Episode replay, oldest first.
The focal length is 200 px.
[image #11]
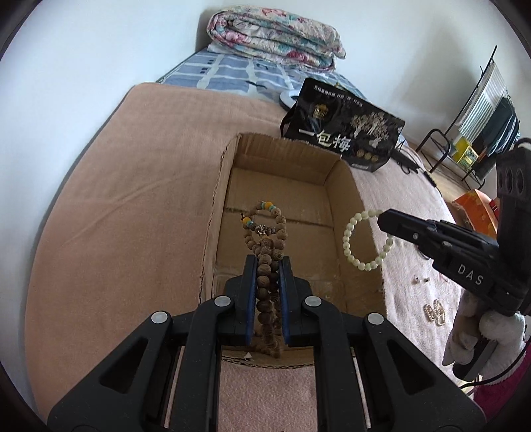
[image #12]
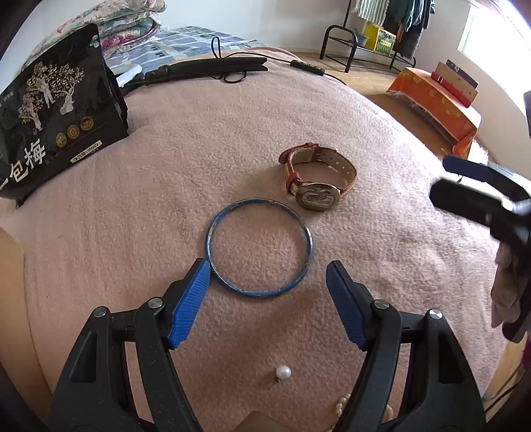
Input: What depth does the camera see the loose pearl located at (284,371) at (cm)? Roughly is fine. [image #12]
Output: 9 cm
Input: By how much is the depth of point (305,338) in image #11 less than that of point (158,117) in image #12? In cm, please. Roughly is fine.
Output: 14 cm
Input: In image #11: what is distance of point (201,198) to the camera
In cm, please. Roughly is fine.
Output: 25 cm
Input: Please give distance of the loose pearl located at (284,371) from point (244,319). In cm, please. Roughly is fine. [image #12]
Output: 4 cm
